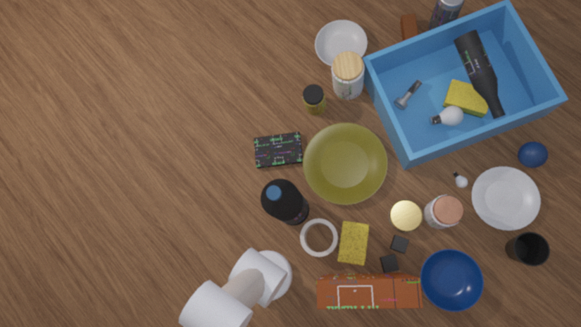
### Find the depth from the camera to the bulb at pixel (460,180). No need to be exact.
107cm

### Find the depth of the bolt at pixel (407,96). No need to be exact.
113cm

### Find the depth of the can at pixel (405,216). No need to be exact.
106cm

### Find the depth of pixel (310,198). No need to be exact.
114cm

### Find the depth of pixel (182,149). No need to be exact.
122cm

